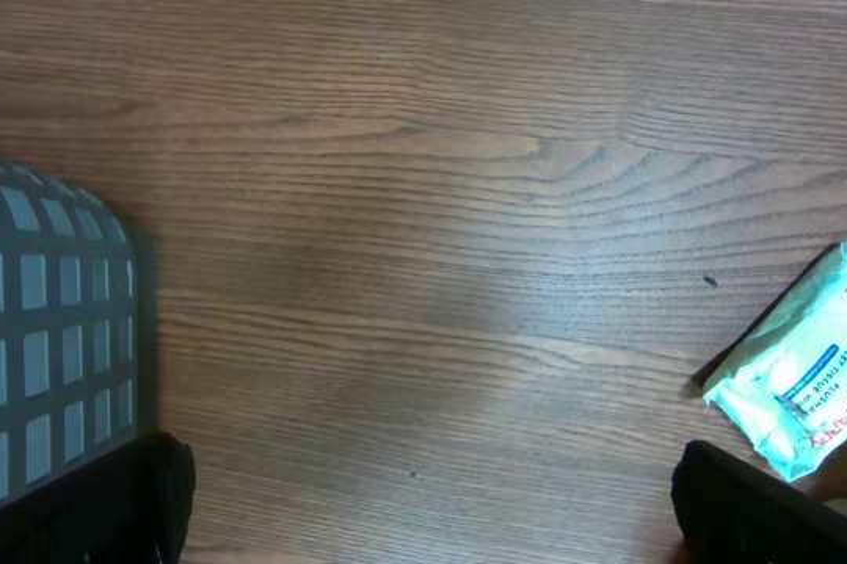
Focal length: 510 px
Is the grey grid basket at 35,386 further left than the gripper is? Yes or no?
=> Yes
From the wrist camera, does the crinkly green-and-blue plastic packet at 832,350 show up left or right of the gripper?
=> That's right.
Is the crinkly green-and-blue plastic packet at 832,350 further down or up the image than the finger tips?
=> The crinkly green-and-blue plastic packet at 832,350 is further up in the image.
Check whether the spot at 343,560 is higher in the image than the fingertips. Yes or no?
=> No.
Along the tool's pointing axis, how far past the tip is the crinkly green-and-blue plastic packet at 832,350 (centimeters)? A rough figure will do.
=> Around 16 cm to go.
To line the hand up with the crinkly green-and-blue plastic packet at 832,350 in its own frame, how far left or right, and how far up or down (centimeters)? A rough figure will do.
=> Move the gripper 22 cm right and 8 cm down.
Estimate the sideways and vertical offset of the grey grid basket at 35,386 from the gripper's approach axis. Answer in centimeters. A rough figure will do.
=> To line the gripper up with the grey grid basket at 35,386 in its own frame, it should move 17 cm left and 6 cm down.
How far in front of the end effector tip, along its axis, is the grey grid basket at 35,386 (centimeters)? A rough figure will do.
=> 10 cm or so.
